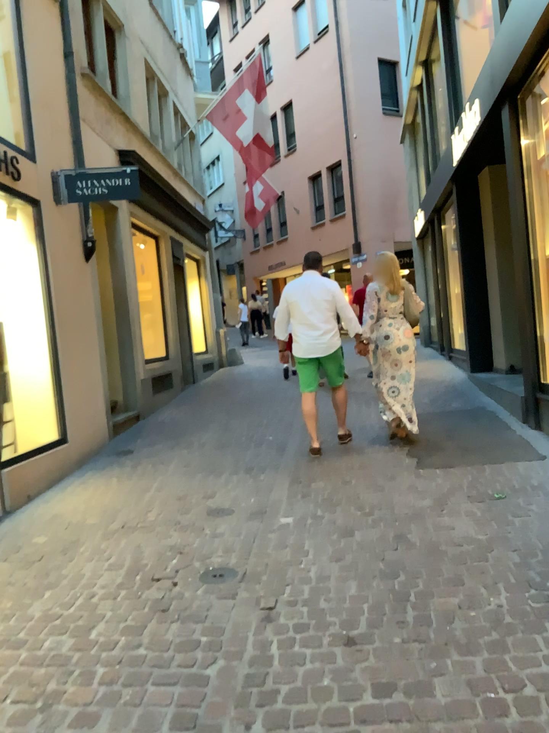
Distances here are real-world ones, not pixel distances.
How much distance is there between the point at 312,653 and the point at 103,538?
178 cm

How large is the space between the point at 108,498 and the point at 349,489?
175cm

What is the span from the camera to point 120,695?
2.21 m

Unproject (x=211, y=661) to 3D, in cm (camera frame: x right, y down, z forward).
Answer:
(-24, 117, 238)

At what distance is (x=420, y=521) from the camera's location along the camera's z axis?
354 centimetres

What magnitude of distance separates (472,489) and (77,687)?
8.62 ft

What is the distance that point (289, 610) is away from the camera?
271 centimetres

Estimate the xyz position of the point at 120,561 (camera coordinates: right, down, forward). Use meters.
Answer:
(-0.84, 1.11, 3.35)

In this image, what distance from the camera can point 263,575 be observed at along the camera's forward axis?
10.1 feet

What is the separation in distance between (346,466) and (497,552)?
6.19ft

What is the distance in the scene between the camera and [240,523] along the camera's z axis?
3807mm

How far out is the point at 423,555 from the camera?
3.08 meters

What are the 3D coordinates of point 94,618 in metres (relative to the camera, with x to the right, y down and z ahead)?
(-0.80, 1.17, 2.76)

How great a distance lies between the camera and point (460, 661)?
7.20 feet

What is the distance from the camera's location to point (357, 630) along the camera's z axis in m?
2.47

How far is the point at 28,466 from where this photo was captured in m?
4.73
